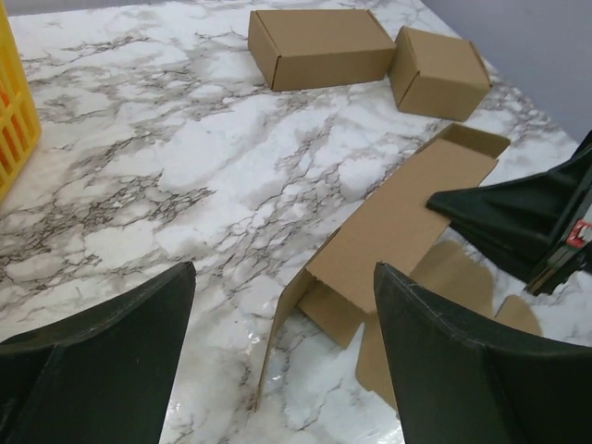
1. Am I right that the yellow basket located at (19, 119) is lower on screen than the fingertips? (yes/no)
No
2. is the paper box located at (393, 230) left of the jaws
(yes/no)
No
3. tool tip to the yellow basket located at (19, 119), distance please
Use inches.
12 in
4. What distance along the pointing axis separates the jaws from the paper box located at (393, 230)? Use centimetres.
8 cm
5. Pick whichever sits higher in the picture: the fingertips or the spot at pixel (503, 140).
The spot at pixel (503, 140)
